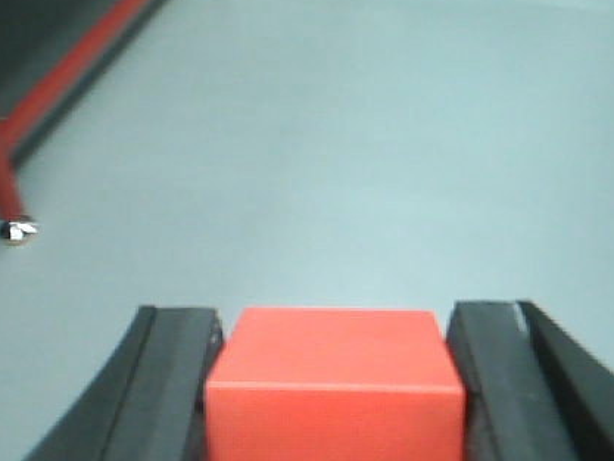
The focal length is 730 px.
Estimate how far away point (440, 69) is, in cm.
209.9
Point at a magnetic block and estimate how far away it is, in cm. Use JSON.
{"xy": [336, 421], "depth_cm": 9.6}
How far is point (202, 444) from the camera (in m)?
0.09
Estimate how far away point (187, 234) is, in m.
1.55
